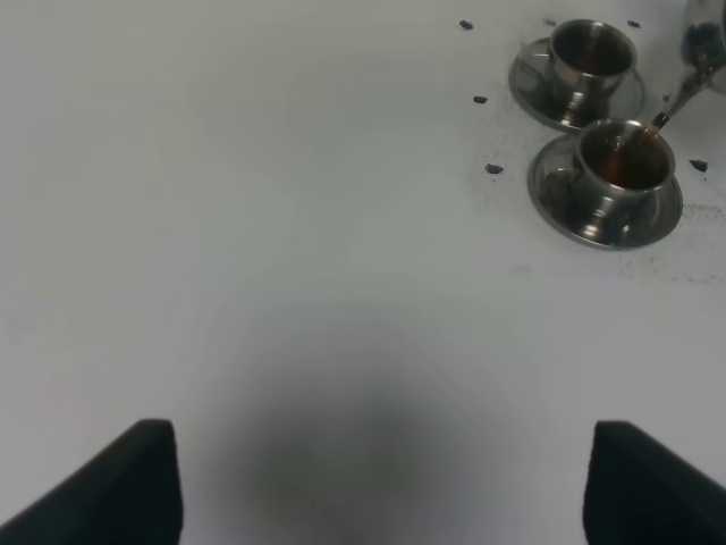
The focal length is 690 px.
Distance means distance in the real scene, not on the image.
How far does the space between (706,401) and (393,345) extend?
6.52 inches

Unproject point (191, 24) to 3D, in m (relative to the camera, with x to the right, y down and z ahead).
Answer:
(-0.127, -0.180, 0.496)

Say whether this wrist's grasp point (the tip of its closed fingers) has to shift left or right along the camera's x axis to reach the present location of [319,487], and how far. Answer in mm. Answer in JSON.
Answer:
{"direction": "left", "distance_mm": 27}

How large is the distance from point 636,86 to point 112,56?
1.185 ft

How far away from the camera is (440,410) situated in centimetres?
35.1

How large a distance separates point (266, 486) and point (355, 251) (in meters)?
0.142

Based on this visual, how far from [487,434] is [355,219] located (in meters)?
0.147

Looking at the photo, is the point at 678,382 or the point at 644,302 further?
the point at 644,302

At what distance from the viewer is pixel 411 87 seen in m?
0.476

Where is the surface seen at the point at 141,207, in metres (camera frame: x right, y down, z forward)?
(-0.134, -0.041, 0.407)

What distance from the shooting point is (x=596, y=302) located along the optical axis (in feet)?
1.286

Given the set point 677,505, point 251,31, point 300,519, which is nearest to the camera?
point 677,505

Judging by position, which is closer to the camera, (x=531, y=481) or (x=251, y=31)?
(x=531, y=481)

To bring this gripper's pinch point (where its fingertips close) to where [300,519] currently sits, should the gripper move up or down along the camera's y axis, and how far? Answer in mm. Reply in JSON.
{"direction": "down", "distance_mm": 82}

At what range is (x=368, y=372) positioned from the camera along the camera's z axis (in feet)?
1.181

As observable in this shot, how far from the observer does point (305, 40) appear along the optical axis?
49.5 cm

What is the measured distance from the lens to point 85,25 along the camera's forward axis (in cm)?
48.8

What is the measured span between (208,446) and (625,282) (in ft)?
0.816

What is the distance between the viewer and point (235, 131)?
17.48 inches

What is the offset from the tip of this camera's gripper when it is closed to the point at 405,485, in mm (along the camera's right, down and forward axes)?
(14, 69, 206)

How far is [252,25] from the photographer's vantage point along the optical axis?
50.0 cm

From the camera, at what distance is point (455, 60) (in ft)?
1.621

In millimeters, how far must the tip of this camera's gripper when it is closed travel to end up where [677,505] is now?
49

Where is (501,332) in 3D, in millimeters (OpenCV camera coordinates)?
(73, 30, 378)

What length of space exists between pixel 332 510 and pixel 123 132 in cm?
26.8

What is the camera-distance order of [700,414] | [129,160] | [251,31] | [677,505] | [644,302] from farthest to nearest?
[251,31] → [129,160] → [644,302] → [700,414] → [677,505]

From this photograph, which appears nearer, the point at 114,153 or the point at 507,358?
the point at 507,358
